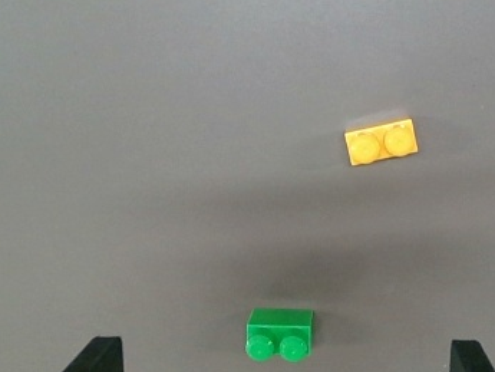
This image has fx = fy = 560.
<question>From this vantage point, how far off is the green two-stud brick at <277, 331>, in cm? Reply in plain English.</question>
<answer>From the lens, the green two-stud brick at <277, 331> is about 53.3 cm away.</answer>
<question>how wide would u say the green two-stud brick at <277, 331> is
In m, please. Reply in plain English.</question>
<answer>The green two-stud brick at <277, 331> is approximately 0.043 m in width.</answer>
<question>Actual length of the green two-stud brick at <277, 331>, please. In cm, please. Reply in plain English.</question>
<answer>The longest visible dimension of the green two-stud brick at <277, 331> is 6.2 cm.</answer>
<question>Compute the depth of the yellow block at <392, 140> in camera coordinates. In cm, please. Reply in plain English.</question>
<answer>In camera coordinates, the yellow block at <392, 140> has a depth of 49.6 cm.</answer>
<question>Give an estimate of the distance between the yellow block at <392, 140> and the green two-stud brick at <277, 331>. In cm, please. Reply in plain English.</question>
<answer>The segment joining the yellow block at <392, 140> and the green two-stud brick at <277, 331> has a length of 21.4 cm.</answer>
